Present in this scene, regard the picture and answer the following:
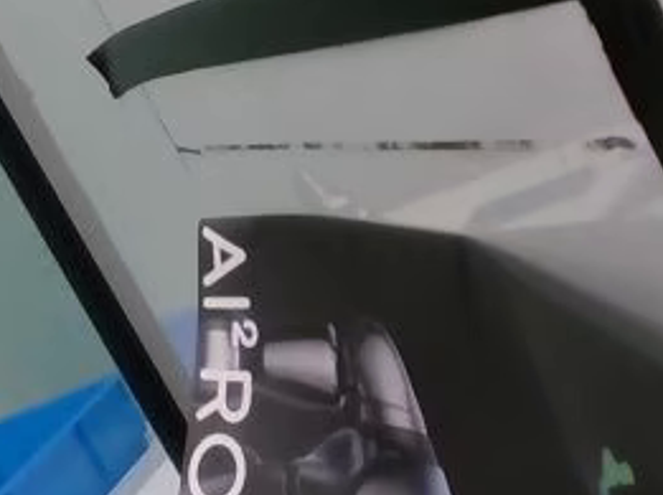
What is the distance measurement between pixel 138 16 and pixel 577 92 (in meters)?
0.228

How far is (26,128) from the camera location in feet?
2.578

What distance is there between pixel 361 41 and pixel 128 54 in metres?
0.188

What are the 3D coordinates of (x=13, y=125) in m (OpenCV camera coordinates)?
(-0.163, -0.062, 0.787)

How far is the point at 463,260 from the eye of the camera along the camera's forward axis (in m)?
0.254

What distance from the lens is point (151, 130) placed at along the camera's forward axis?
47.7cm

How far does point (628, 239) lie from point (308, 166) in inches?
5.32

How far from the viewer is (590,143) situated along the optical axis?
0.209 meters

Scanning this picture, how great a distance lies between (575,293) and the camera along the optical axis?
0.242 meters

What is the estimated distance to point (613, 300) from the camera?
0.761 feet

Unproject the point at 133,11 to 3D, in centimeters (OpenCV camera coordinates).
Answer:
(-5.3, -6.3, 41.0)

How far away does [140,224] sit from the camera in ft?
2.364

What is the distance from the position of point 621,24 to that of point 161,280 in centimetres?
57.6

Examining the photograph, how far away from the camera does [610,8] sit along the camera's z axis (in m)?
0.183

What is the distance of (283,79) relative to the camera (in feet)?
1.056

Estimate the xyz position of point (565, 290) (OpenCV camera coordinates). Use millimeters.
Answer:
(37, 7, 245)
